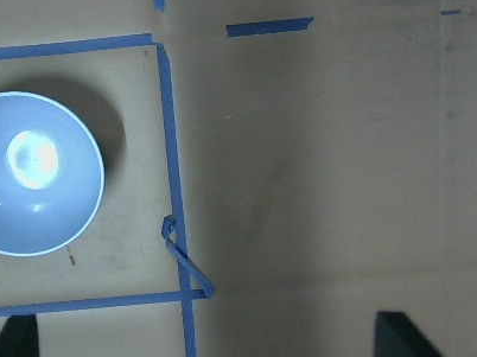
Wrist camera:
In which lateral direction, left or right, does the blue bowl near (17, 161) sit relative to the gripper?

Left.

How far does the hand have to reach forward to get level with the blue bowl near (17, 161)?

0.333 m.

